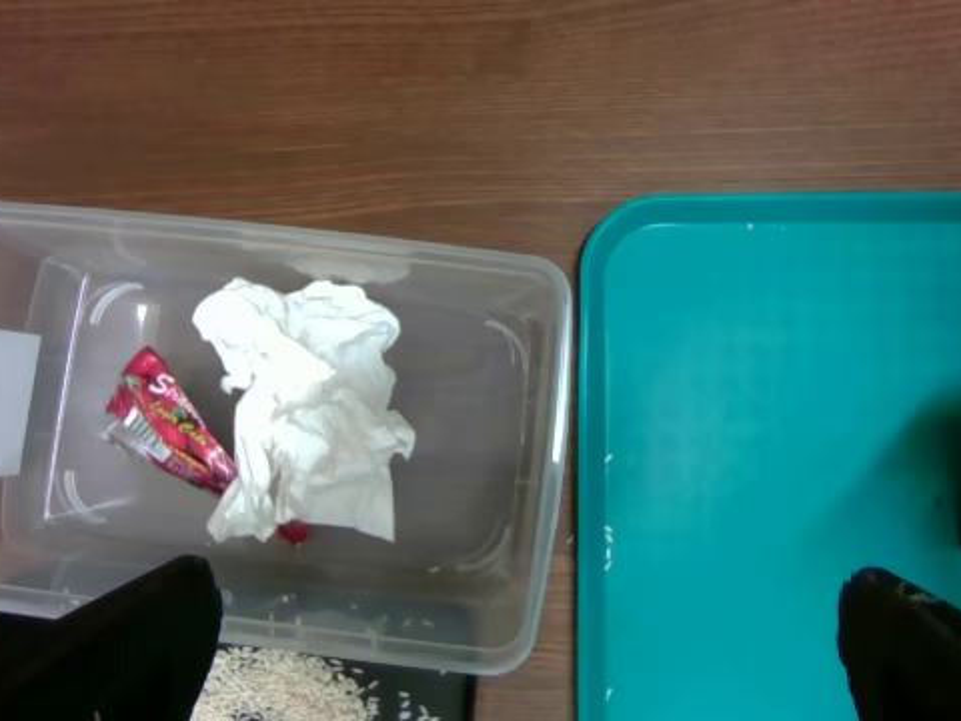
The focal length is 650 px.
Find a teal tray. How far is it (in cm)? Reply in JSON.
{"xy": [791, 311], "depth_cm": 38.7}
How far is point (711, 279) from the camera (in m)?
0.391
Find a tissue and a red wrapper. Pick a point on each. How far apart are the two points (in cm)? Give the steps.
Tissue: at (301, 341), depth ≈ 35.1 cm
Red wrapper: at (159, 431), depth ≈ 35.2 cm
Gap across the image ≈ 9.3 cm
Depth gap = 35.2 − 35.1 = 0.1 cm
Total distance = √(gap across the image² + depth gap²) = √(9.3² + 0.1²) = 9.3 cm
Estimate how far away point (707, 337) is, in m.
0.387
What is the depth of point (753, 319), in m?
0.387
